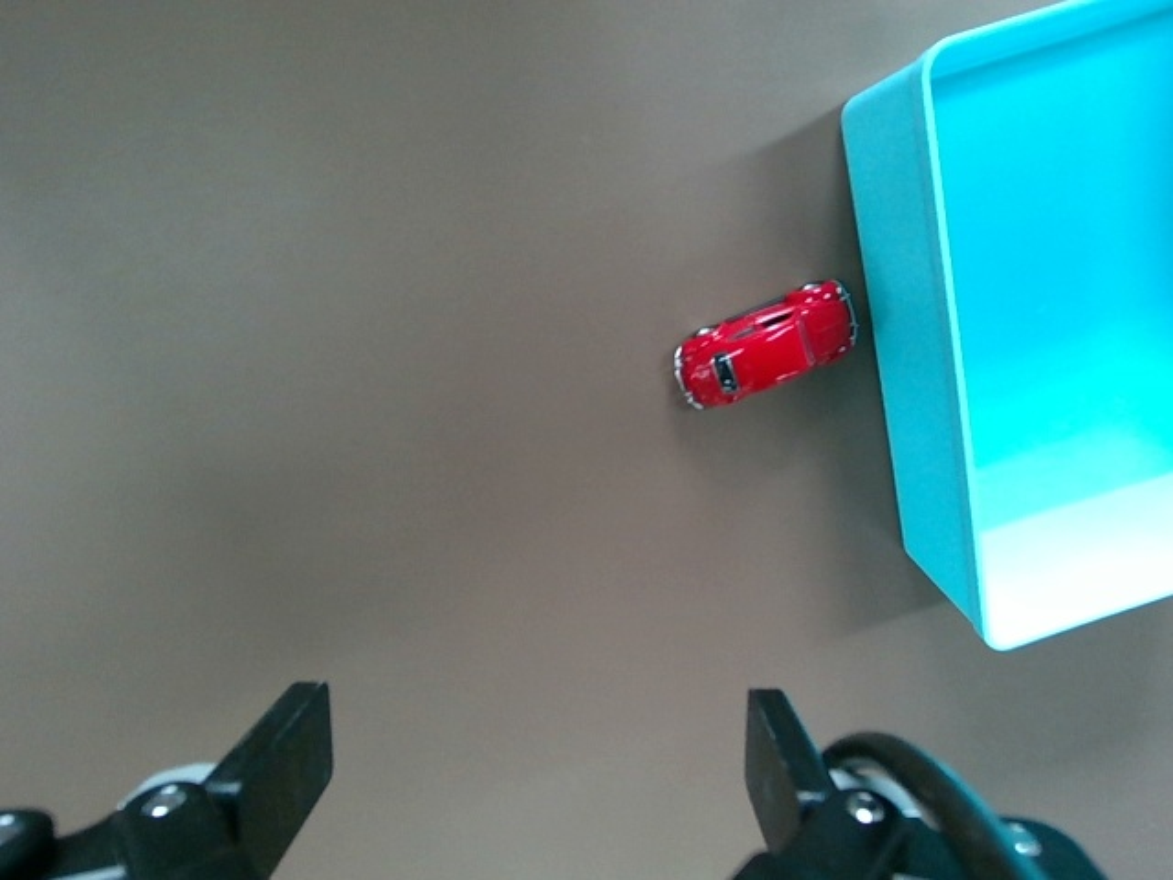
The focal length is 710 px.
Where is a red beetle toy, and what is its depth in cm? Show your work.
Position in the image: (767, 343)
Edges: (677, 382), (853, 309)
Apparent span = sqrt((853 - 677)^2 + (382 - 309)^2) = 191 px
Actual span ≈ 10.9 cm
Depth = focal length * actual span / apparent span = 710 * 10.9 / 191 = 40.5 cm
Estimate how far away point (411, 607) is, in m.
0.441
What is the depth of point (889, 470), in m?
0.460
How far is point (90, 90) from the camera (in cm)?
34.3
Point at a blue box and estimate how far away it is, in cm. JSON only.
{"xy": [895, 385], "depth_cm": 41.7}
